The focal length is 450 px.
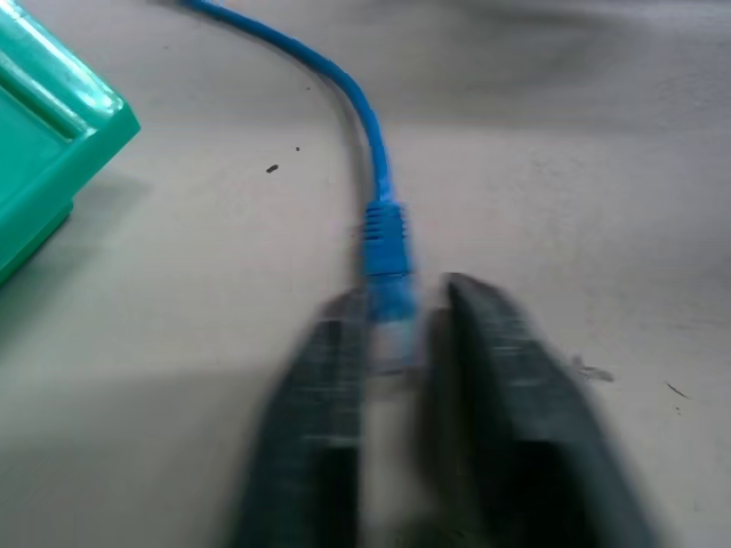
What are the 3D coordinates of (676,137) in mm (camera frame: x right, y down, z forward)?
(97, -43, 138)

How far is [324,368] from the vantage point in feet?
0.24

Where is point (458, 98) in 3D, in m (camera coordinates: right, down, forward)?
(0.031, -0.058, 0.147)

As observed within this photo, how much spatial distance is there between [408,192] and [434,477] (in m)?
0.07

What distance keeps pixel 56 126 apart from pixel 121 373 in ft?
0.19

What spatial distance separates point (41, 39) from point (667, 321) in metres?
0.16

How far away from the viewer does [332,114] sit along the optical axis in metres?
0.14

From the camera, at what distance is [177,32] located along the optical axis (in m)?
0.17

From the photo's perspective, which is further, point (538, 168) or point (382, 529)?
point (538, 168)

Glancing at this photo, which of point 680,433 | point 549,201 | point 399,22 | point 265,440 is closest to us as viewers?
point 265,440

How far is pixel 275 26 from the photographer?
17.2cm

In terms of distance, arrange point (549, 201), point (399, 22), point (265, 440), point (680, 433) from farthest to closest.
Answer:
point (399, 22)
point (549, 201)
point (680, 433)
point (265, 440)

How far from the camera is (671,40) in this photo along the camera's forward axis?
0.541 feet

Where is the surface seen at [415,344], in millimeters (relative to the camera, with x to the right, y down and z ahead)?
(11, 15, 97)

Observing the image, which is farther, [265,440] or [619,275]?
[619,275]

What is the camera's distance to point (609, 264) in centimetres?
11.3

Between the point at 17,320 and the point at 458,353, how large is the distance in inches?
4.11

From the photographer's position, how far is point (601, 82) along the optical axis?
153mm

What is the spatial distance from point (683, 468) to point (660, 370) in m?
0.02

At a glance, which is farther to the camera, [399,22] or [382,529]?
[399,22]

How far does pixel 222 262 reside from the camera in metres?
0.12

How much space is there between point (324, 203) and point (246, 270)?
0.094 ft

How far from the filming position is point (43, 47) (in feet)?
0.33
